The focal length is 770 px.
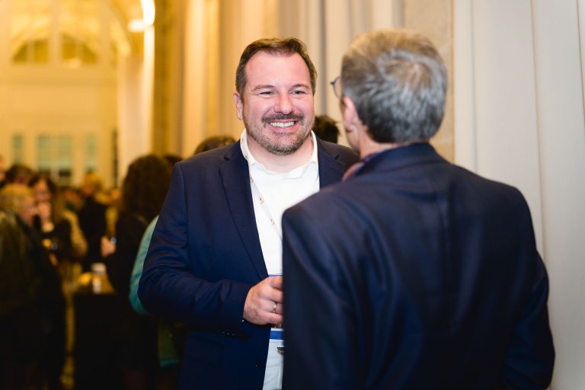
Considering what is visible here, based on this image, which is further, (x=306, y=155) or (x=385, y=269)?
(x=306, y=155)

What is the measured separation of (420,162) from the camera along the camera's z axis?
59.1 inches

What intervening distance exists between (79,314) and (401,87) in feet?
15.1

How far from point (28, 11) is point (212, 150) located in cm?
1546

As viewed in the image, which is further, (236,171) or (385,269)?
(236,171)

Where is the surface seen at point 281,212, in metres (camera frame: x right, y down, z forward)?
(-0.03, 0.05, 2.22)

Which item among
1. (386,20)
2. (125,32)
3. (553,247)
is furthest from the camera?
(125,32)

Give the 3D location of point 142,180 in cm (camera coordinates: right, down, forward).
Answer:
(-82, -8, 419)

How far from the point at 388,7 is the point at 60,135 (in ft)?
49.1

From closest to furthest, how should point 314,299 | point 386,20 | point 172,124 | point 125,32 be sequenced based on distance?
point 314,299 < point 386,20 < point 172,124 < point 125,32

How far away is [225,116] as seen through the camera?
704cm

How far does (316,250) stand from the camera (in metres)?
1.39

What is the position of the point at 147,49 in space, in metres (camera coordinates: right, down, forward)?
(-2.41, -2.42, 12.73)

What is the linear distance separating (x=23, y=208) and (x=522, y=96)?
382 cm

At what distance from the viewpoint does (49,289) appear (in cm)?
495

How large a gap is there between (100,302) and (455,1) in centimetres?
383

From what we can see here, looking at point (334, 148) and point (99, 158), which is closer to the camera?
point (334, 148)

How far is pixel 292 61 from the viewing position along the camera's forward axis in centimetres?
225

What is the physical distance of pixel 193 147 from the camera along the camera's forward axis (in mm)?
8852

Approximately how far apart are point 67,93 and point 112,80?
1.04 metres

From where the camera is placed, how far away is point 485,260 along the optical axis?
4.93ft

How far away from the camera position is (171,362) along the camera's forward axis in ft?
12.2

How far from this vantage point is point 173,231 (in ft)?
7.18
